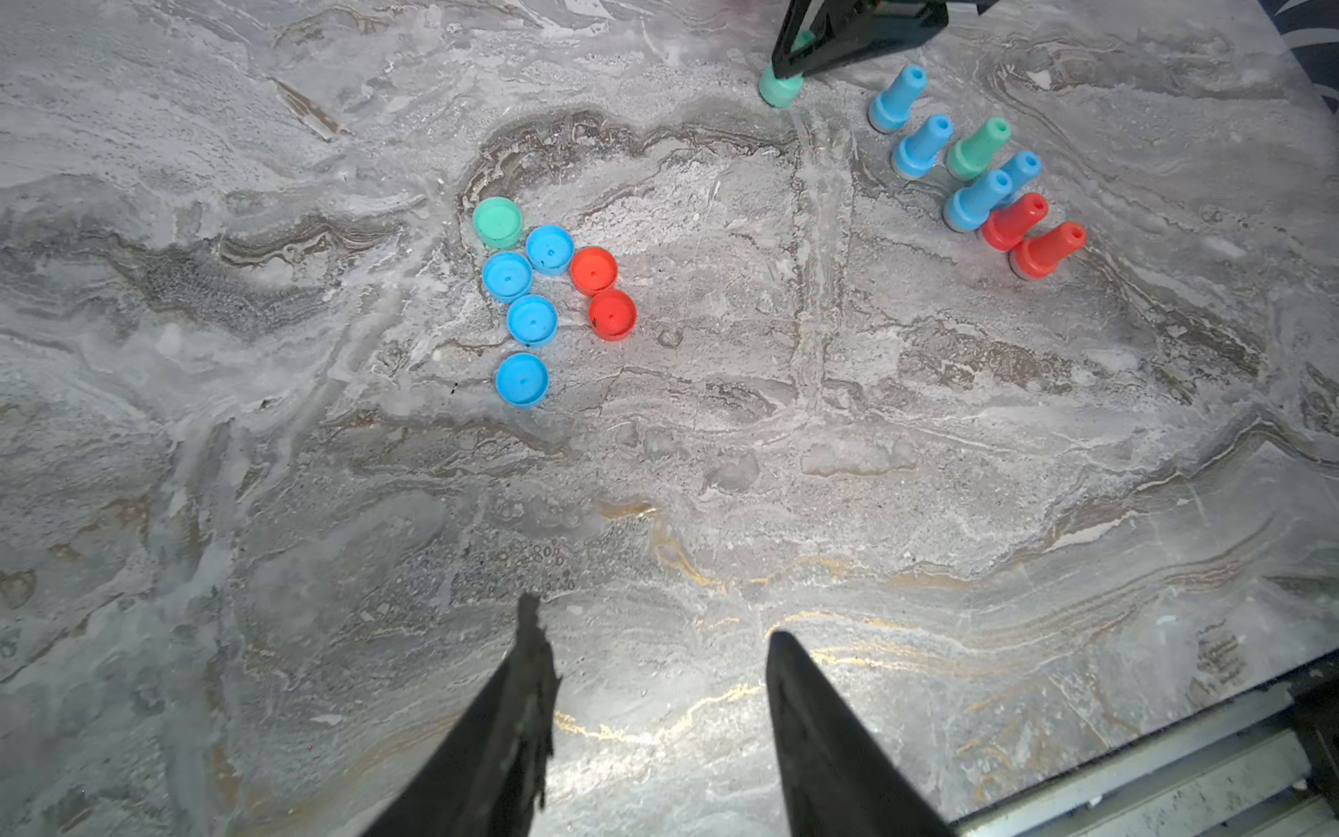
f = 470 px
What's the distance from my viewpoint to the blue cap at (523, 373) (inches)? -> The camera is 9.5 in from the blue cap at (523, 373).
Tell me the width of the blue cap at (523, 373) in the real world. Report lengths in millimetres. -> Maybe 27 mm.
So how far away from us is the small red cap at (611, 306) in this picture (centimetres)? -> Roughly 25.7 cm.
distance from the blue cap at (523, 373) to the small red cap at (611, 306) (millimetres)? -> That's roughly 58 mm.
